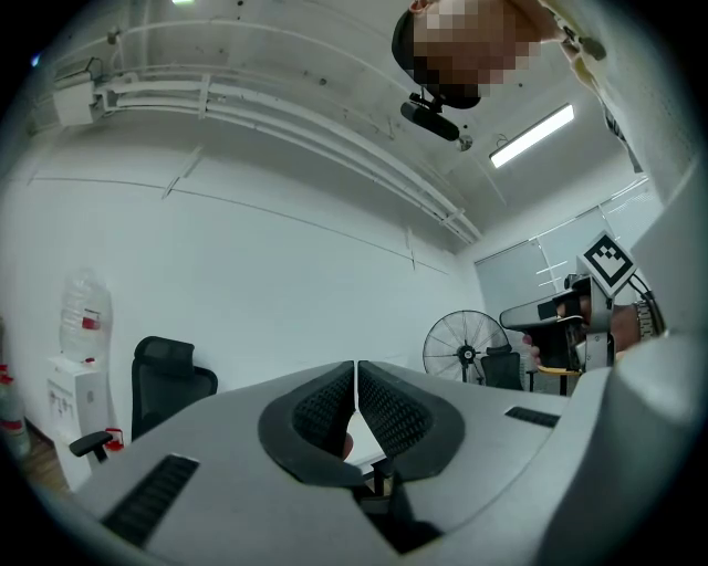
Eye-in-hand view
> In the actual world, the spot at (300,194) is how far from the spot at (384,345)? [meters]
Best guess: 1.75 m.
> What's the z-distance of the spot at (241,263) from the camera? [meters]
I'd estimate 1.09 m.
> distance from camera to the spot at (277,200)? [meters]
It's roughly 1.43 m from the lens.
> Give the 3D distance separating the spot at (241,263) and the spot at (468,325). [meters]
Just about 2.10 m.
